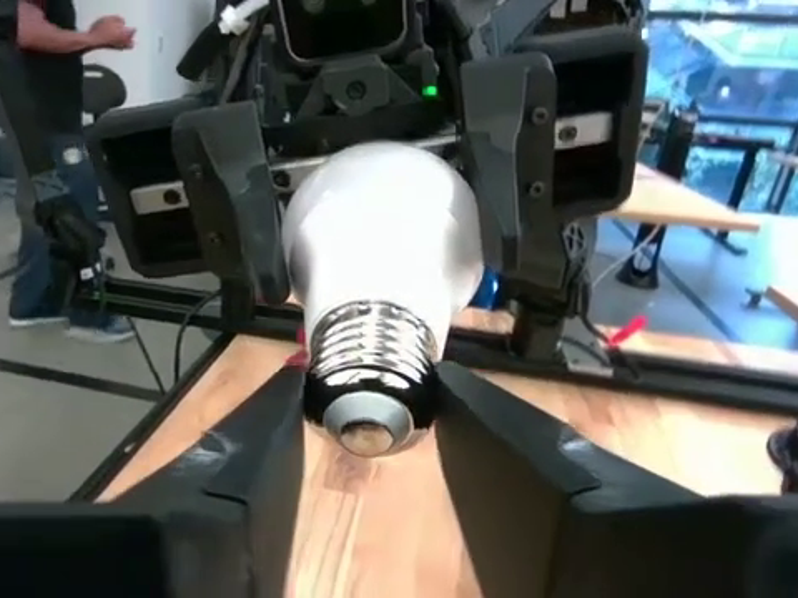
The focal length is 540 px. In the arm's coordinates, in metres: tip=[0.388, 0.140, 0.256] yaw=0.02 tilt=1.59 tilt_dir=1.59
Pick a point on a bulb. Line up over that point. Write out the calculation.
Bulb: at (381, 223)
Where the gripper would land: (386, 384)
Offset right in the image ≈ 0.000 m
Offset up in the image ≈ 0.029 m
Image right, in the arm's axes = (cos(yaw), sin(yaw)) = (cos(0.02), sin(0.02)) = (1.000, 0.020)
Image up, in the arm's axes = (-sin(yaw), cos(yaw)) = (-0.020, 1.000)
Move = offset right * image right + offset up * image up = 0.000 * (1.000, 0.020) + 0.029 * (-0.020, 1.000) = (-0.001, 0.029) m
Target = tip + move = (0.388, 0.140) + (-0.001, 0.029) = (0.387, 0.169) m
Length of the move = sqrt((-0.001)^2 + 0.029^2) = 0.029 m
Lined up before moving (within 0.02 m)? 0.029 >= 0.02, so no
